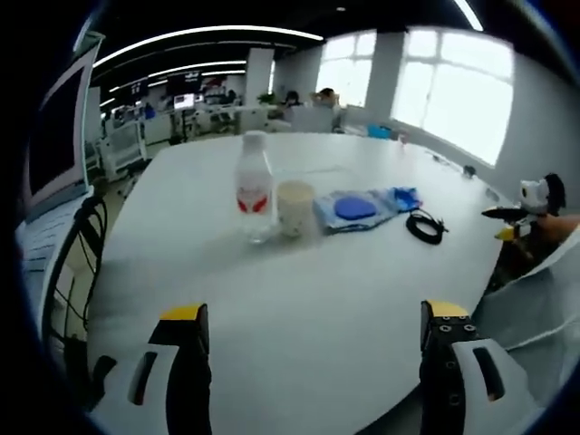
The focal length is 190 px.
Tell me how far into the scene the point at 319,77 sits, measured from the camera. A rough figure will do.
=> In this image, the depth of the point at 319,77 is roughly 3552 mm.
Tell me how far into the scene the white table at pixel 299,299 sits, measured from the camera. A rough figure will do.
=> In this image, the depth of the white table at pixel 299,299 is roughly 244 mm.
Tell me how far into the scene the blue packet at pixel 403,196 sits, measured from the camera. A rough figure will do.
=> In this image, the depth of the blue packet at pixel 403,196 is roughly 509 mm.
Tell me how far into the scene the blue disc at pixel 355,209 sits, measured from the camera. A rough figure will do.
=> In this image, the depth of the blue disc at pixel 355,209 is roughly 419 mm.
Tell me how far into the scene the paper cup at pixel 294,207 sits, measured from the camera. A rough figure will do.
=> In this image, the depth of the paper cup at pixel 294,207 is roughly 301 mm.
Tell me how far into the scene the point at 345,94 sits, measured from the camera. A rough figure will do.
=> In this image, the depth of the point at 345,94 is roughly 3088 mm.
